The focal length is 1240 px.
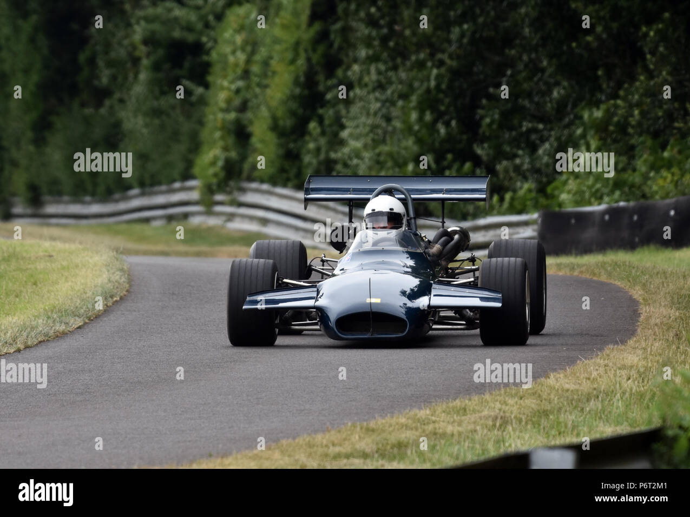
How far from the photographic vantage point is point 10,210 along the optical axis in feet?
123

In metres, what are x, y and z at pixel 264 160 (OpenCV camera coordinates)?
(-1.86, -2.26, 28.64)

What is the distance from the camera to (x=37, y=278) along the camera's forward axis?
1595 centimetres

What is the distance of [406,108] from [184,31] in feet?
37.8

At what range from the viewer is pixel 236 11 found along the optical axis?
3203cm

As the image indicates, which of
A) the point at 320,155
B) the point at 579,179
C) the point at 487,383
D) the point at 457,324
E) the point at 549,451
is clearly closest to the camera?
the point at 549,451

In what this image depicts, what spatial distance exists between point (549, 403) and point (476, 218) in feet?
57.2

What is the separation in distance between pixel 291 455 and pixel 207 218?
962 inches

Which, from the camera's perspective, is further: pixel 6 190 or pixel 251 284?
pixel 6 190

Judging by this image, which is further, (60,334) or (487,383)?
(60,334)

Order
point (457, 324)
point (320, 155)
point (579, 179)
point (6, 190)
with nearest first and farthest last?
point (457, 324) → point (579, 179) → point (320, 155) → point (6, 190)

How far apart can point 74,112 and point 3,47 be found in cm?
344

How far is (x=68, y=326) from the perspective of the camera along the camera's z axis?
1246 centimetres

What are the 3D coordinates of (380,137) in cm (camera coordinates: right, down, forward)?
(78, -264, 2692)

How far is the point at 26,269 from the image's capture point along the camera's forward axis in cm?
1671

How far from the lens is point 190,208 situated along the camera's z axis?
103 feet

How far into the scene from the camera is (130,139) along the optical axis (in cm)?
3612

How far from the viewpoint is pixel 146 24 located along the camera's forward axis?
3512 cm

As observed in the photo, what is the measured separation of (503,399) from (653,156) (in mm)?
14991

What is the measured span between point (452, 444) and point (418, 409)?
3.63 feet

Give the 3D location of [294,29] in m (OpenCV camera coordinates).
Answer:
(-1.16, -5.25, 28.36)

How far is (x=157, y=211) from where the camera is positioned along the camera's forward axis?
32.5m
